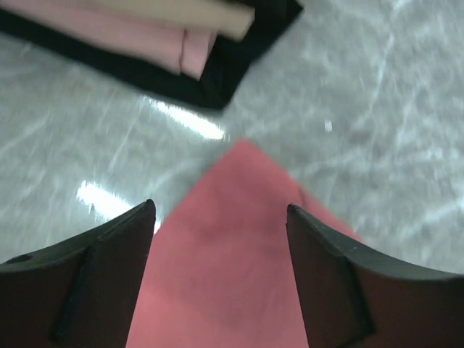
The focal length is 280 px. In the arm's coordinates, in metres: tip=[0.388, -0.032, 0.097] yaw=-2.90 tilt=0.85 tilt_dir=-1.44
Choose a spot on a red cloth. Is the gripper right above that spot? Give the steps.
Red cloth: pixel (218, 289)
Going straight down, the gripper lands at: (211, 193)
Error right in the image ≈ 0.007 m
Error up in the image ≈ -0.082 m
Image right, in the arm's axes = (cos(yaw), sin(yaw)) = (cos(-2.90), sin(-2.90)) = (-0.971, -0.239)
Image up, in the arm's axes = (-sin(yaw), cos(yaw)) = (0.239, -0.971)
Move = error right × image right + error up × image up = 0.007 × (-0.971, -0.239) + (-0.082) × (0.239, -0.971) = (-0.026, 0.078) m
Goal = tip + move = (0.388, -0.032) + (-0.026, 0.078) = (0.362, 0.046) m
Length of the move = √((-0.026)² + 0.078²) = 0.082 m
Lined up (within 0.02 m)? 0.082 ≥ 0.02, so no
